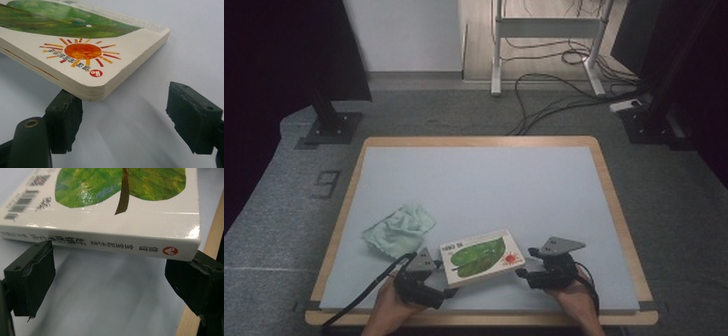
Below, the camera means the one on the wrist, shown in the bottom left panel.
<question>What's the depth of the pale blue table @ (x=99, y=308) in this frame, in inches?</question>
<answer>That's 4.1 in.</answer>
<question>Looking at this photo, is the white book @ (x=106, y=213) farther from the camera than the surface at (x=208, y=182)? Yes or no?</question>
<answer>no</answer>
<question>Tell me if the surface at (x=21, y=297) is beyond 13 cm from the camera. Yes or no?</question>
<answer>no</answer>
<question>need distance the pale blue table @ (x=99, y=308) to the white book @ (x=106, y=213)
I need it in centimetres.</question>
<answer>That's roughly 6.4 cm.</answer>
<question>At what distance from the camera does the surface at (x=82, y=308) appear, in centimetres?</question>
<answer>It's 10.3 cm away.</answer>
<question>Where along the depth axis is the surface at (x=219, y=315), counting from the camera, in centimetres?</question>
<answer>Estimated at 7.0 cm.</answer>
